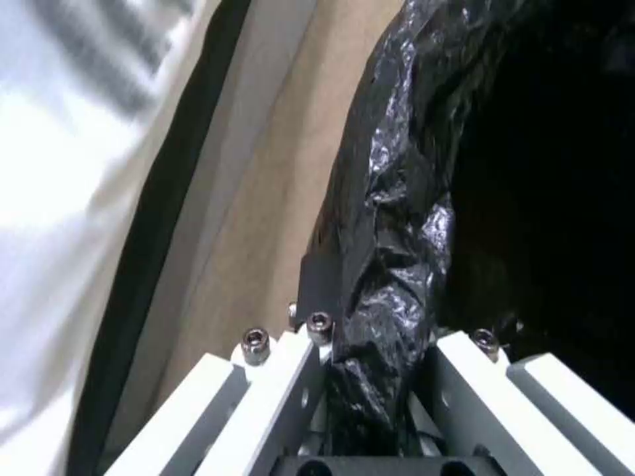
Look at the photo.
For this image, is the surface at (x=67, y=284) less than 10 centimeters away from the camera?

No

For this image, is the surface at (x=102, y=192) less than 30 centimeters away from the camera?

Yes

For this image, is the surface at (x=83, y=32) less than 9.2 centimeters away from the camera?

No

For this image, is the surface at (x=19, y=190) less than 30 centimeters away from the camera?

Yes

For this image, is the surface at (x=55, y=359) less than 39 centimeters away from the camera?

Yes

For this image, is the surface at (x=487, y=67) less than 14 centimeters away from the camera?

Yes

